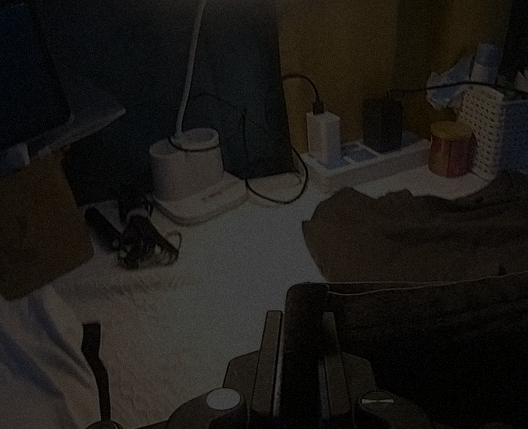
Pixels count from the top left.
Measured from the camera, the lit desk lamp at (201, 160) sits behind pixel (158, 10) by 91 millimeters.
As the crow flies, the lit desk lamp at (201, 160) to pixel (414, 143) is 295 millimeters.
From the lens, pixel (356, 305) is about 131 millimeters away.
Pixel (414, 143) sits 522 millimeters from the camera.
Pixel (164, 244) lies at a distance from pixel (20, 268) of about 156 millimeters.
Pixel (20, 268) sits 335 millimeters from the camera.
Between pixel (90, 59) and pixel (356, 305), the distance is 396 millimeters.
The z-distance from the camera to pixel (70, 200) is 354 millimeters.
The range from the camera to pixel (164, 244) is 395 millimeters.
